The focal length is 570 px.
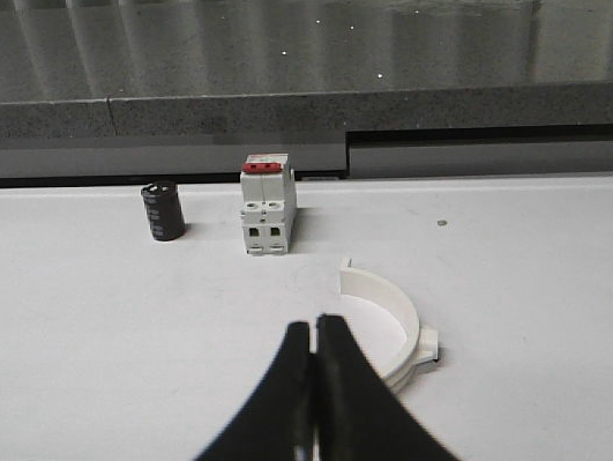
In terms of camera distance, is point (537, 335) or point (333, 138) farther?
point (333, 138)

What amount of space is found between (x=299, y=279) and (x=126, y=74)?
34.6 cm

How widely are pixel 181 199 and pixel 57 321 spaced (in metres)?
0.191

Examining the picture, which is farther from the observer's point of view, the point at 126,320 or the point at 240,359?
the point at 126,320

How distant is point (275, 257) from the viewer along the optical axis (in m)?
0.471

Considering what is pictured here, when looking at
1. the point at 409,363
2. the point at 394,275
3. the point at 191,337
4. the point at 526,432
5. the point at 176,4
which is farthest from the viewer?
the point at 176,4

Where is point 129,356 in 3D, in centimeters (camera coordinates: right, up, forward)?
(-11.6, -8.3, 38.1)

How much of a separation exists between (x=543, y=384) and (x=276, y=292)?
0.625 feet

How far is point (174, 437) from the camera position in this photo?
0.323 metres

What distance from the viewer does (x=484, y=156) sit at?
56.2cm

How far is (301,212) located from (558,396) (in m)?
0.276

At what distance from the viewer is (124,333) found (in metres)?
0.403

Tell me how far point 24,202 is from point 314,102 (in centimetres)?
31.5

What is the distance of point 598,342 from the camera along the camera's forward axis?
359 mm

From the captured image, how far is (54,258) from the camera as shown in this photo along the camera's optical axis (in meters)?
0.493

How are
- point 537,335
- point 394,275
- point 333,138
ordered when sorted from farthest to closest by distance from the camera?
1. point 333,138
2. point 394,275
3. point 537,335

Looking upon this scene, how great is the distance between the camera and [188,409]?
339 millimetres

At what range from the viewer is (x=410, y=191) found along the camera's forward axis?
0.551 m

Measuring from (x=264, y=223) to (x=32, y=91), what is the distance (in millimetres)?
318

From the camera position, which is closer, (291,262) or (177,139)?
(291,262)

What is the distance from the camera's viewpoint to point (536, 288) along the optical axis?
410mm

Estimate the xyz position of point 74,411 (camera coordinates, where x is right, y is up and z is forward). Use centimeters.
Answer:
(-13.7, -10.7, 34.5)

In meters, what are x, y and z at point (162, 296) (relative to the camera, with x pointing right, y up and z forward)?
(-0.109, -0.050, 0.435)
